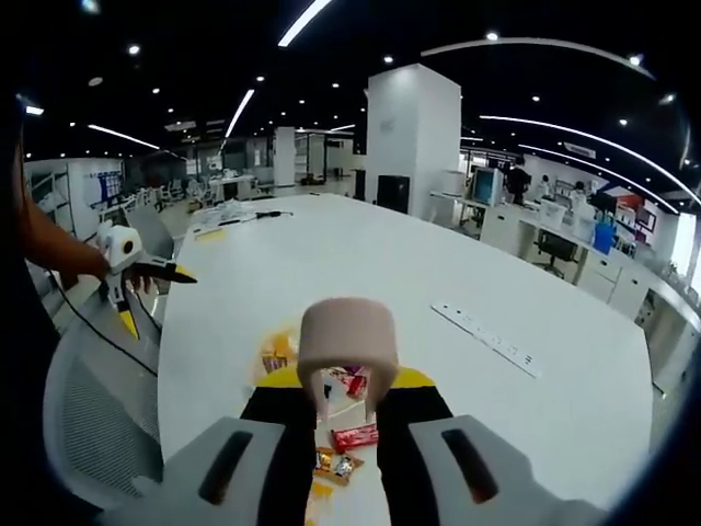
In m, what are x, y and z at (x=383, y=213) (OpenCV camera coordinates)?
(0.214, -0.313, 1.341)

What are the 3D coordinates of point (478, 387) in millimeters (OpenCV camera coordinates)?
(212, 197, 296)

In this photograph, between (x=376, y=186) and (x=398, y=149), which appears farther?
(x=376, y=186)

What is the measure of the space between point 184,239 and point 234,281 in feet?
1.911

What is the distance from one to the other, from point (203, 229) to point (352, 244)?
2.576ft

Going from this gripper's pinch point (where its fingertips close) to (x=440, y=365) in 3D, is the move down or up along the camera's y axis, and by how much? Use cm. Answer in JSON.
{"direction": "down", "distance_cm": 11.5}

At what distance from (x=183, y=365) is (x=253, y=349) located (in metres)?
0.142

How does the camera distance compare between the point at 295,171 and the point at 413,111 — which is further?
the point at 295,171

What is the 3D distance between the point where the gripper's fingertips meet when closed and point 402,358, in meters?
0.275

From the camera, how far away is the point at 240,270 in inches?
25.31

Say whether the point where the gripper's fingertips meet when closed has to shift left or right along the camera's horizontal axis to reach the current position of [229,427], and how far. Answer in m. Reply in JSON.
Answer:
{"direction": "left", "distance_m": 0.046}

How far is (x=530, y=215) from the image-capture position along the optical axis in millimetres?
1822

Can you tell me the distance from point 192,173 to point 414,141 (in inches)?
257.89

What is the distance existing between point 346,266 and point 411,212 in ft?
8.267

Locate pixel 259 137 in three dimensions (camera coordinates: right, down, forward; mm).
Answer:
(-2731, -3957, 5994)

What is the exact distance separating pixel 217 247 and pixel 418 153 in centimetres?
266.7

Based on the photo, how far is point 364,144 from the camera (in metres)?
3.670

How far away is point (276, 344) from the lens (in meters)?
0.362

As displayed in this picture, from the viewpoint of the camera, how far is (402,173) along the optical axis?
289.3 cm

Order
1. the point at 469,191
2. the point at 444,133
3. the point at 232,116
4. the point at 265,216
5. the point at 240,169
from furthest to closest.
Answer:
the point at 240,169, the point at 232,116, the point at 444,133, the point at 469,191, the point at 265,216

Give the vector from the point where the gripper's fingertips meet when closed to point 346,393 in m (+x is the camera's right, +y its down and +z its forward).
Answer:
(-0.013, 0.123, 0.161)

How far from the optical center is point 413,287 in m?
0.585

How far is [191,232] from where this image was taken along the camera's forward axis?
99.1 centimetres

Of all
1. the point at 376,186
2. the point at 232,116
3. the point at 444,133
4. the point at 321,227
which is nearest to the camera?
the point at 321,227

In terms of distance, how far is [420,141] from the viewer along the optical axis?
2.552 m

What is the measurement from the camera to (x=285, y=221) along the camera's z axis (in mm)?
1132

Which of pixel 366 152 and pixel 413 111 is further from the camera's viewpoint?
pixel 366 152
